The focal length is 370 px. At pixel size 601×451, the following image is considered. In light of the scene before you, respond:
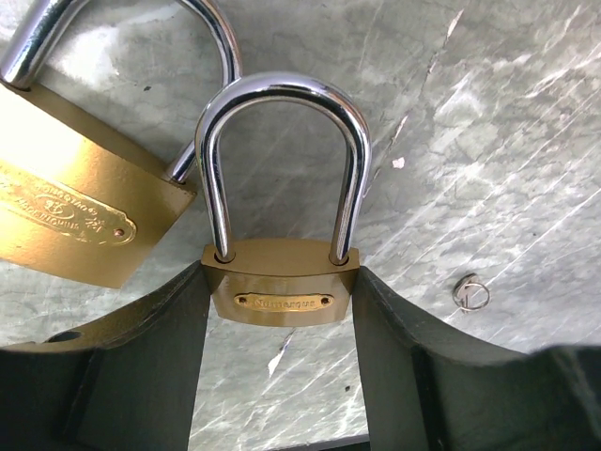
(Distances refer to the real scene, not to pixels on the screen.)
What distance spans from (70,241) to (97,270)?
0.015 meters

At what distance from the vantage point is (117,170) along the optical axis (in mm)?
109

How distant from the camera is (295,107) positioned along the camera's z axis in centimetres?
13.3

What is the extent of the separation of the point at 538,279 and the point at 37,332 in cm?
31.4

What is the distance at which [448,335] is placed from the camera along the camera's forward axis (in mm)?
80

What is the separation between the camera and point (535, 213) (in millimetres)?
222

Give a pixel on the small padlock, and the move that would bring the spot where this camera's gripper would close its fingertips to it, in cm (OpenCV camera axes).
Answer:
(281, 299), offset (-0.1, 0.8, -1.4)

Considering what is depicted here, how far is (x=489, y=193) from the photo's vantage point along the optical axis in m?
0.196

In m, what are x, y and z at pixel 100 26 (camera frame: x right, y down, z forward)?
(-0.055, -0.056, 0.101)

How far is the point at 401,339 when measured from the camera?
0.077m

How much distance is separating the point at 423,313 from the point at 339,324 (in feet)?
0.431

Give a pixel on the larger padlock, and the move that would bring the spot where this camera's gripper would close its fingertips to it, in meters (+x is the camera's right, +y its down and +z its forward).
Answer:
(69, 211), offset (-0.064, -0.023, -0.038)

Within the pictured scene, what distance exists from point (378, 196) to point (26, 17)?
0.454ft

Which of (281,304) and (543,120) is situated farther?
(543,120)

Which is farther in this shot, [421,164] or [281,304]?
[421,164]

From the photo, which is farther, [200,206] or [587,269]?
[587,269]

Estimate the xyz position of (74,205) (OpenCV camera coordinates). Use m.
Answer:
(-0.068, -0.007, 0.110)

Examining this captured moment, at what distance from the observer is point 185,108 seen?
0.121 meters

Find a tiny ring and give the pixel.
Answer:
[469,292]

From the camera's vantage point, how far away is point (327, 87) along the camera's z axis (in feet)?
0.301
